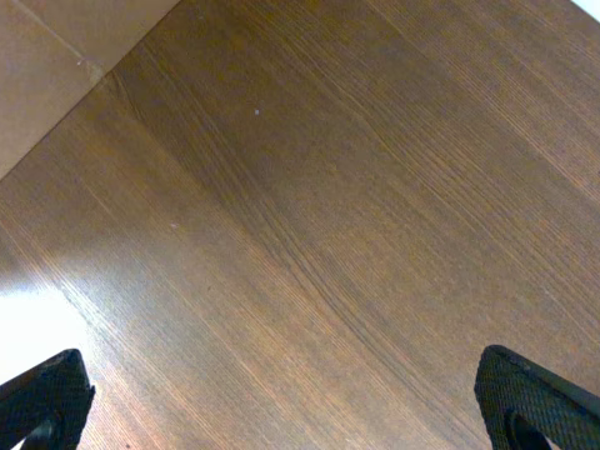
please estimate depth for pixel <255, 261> 0.439 m.
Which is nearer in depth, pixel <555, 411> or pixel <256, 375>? Pixel <555, 411>.
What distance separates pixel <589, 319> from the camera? 0.409 m.
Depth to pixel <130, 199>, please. 0.457 m.
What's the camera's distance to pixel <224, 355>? 0.431 m.
